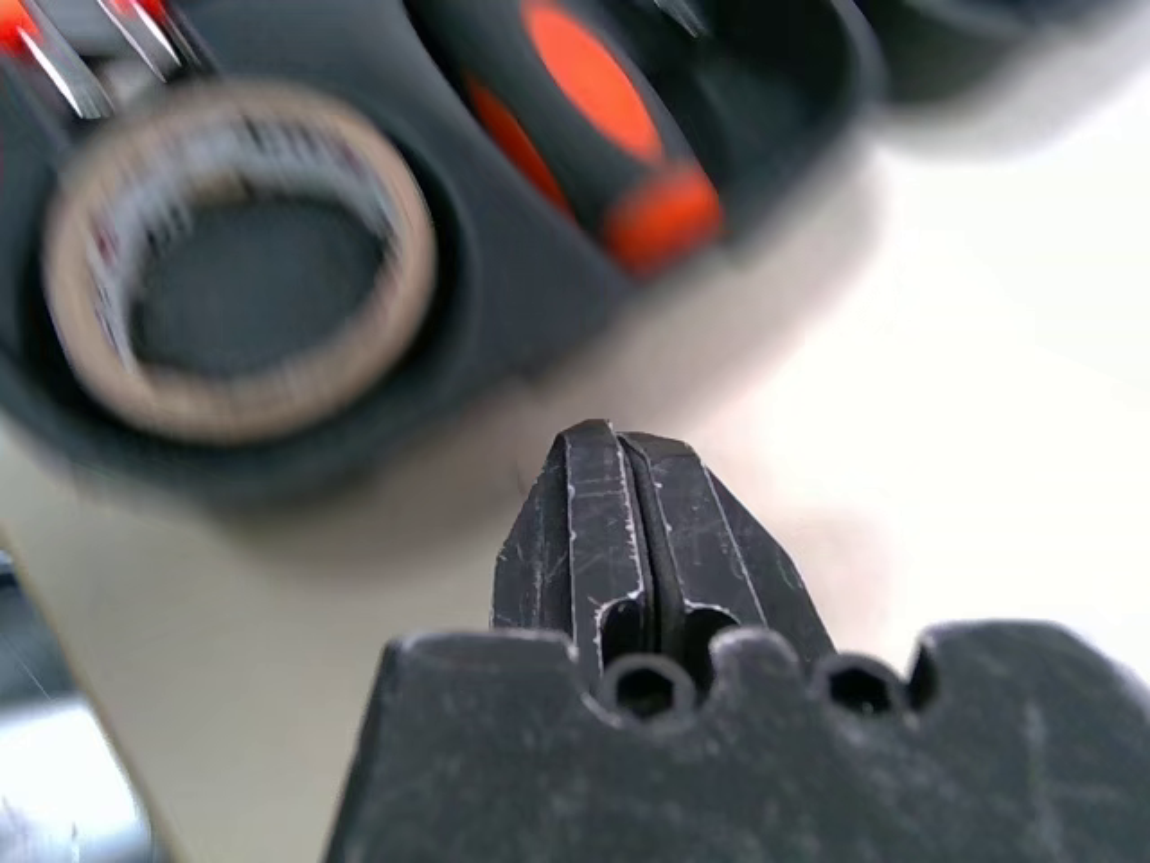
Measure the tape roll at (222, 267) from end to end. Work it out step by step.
Real span ≈ 5.9 cm
Opposite edges: (62, 341), (414, 179)
Apparent span = √((414 − 62)² + (341 − 179)²) = 387 px
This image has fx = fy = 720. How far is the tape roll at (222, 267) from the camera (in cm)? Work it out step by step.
Depth = focal length × real span / apparent span = 720 × 5.9 / 387 = 11.0 cm
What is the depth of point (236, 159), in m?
0.120
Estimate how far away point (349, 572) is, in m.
0.109
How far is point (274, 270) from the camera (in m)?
0.117
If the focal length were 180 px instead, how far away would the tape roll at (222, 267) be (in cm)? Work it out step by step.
Depth = focal length × real span / apparent span = 180 × 5.9 / 387 = 2.7 cm
